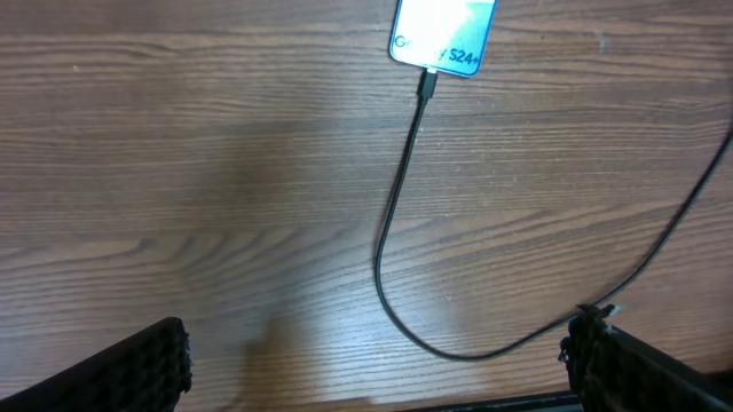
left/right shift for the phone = Right 2.3 inches.
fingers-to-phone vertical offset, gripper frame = Up 2.7 inches.
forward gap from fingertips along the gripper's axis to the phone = 10.0 inches.
